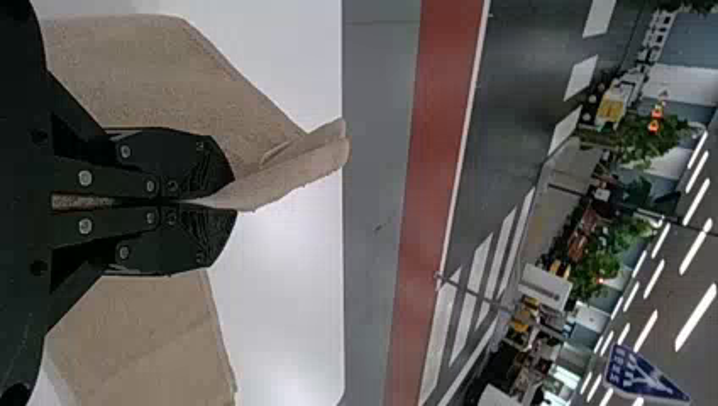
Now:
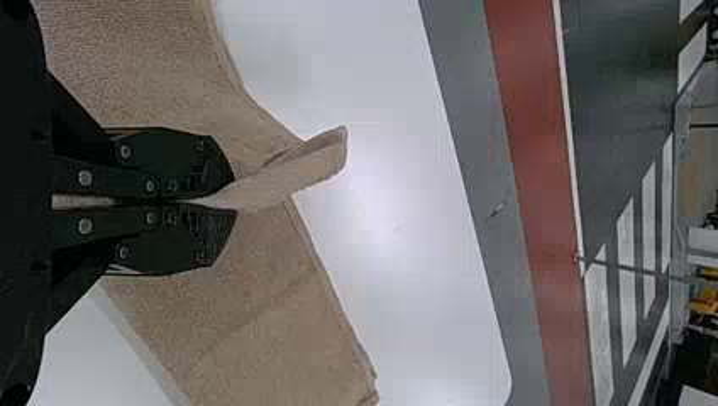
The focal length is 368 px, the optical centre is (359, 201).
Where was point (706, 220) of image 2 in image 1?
[540, 259]
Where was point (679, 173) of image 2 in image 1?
[532, 218]
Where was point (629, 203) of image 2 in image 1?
[489, 236]
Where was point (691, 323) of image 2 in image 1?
[507, 337]
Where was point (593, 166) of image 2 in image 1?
[470, 201]
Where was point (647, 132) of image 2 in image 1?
[518, 181]
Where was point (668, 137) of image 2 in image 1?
[531, 189]
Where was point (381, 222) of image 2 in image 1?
[271, 277]
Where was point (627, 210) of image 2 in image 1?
[486, 242]
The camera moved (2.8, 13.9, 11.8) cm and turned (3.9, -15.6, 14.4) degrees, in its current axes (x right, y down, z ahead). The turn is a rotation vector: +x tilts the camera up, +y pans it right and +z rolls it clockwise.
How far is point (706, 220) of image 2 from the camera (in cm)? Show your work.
Match in image 1: (540, 259)
Lens distortion: small
Without the rotation = (540, 259) rotated by (-3.9, 15.6, -14.4) degrees = (705, 228)
Disparity in y = 228 - 220 = 8 px, too small to triangulate
Depth by eye ≈ 709.0 cm
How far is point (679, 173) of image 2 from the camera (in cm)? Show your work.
Match in image 1: (532, 218)
Lens distortion: small
Without the rotation = (532, 218) rotated by (-3.9, 15.6, -14.4) degrees = (678, 182)
Disparity in y = 182 - 173 = 9 px, too small to triangulate
Depth by eye ≈ 551.2 cm
